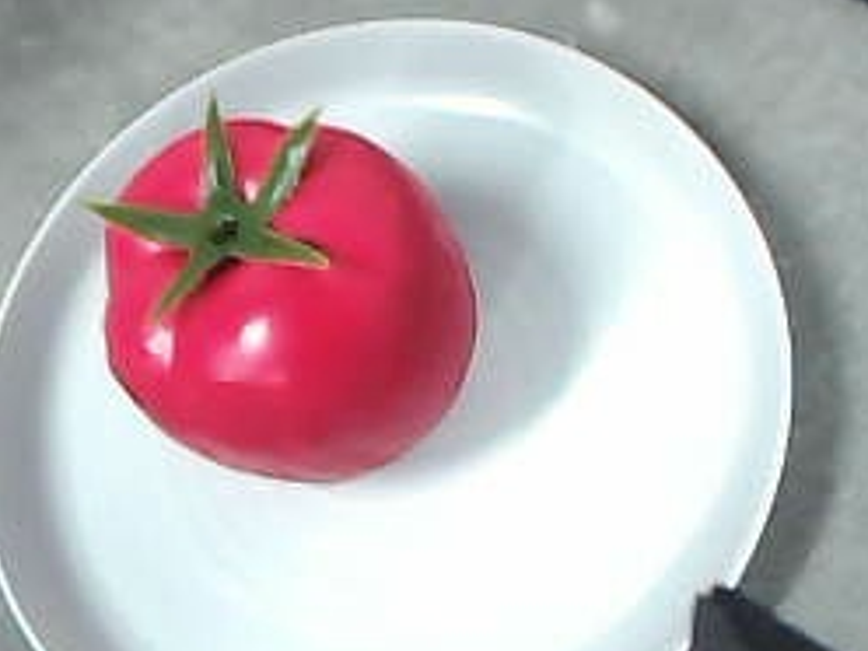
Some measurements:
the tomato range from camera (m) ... 0.31
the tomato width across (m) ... 0.07
